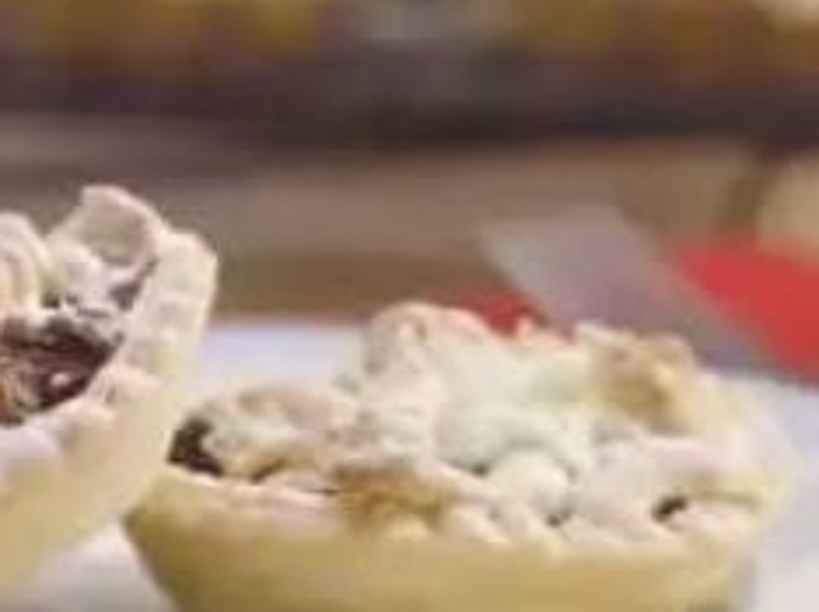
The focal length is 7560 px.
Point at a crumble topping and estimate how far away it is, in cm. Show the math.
Position in the image: (495, 431)
Endpoints: (180, 431), (768, 431)
Size in the image = 768 - 180 = 588 px
Real size ~ 6.3 cm
Depth = focal length * real size / size in the image = 7560 * 6.3 / 588 = 81.0 cm
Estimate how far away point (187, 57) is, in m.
1.312
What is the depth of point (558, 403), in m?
0.820
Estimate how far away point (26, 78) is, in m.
1.310
